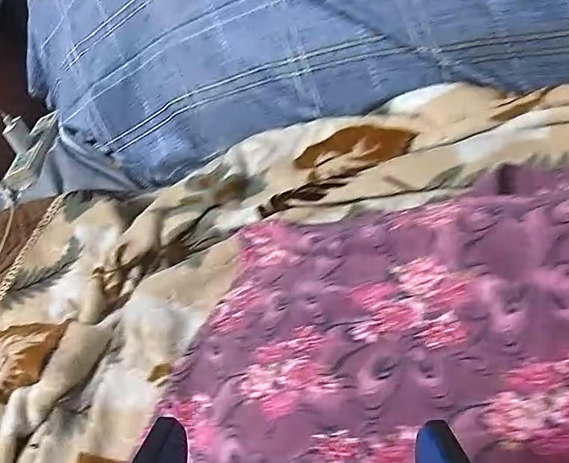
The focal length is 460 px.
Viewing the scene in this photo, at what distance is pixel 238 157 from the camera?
1.712 feet

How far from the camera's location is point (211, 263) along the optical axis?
41.1cm

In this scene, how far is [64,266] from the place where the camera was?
0.508 metres

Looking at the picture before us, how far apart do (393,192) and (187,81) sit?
31.4cm

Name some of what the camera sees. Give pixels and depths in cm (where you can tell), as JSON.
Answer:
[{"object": "white charger cable", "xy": [10, 220]}, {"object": "blanket", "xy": [108, 317], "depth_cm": 43.6}]

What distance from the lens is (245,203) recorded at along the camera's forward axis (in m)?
0.463

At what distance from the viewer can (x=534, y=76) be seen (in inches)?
14.28

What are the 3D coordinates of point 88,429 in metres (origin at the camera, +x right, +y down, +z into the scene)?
(-0.170, 0.163, 0.341)

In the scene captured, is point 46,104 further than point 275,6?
Yes

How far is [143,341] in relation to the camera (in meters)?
0.374

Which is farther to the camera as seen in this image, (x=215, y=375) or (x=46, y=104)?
(x=46, y=104)

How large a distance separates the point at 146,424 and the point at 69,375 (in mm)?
128

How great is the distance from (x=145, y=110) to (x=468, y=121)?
410 mm

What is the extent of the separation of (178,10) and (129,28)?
8.4 cm

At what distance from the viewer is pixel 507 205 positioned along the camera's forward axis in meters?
0.239

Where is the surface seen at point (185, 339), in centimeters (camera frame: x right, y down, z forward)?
(-8.2, 8.8, 36.5)

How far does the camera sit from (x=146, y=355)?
36.5 centimetres
